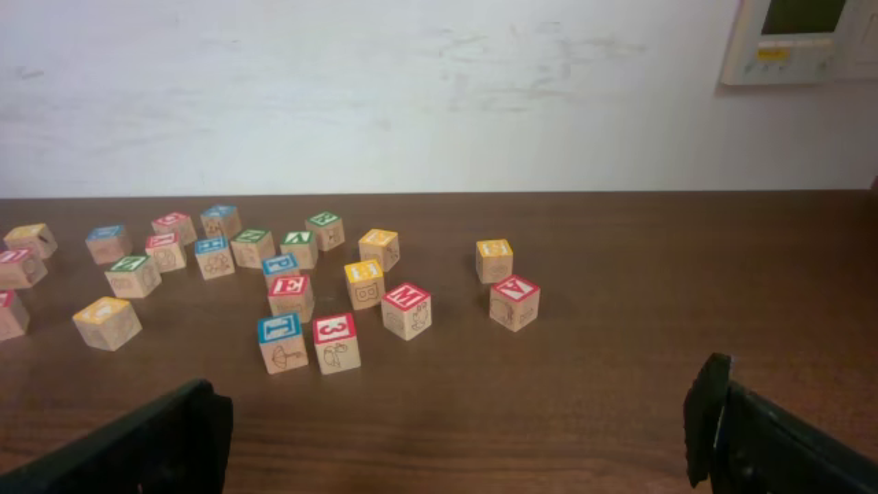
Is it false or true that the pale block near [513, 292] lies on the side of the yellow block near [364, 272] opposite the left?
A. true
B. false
A

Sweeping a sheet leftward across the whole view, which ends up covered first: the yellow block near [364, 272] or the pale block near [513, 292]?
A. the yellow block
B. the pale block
B

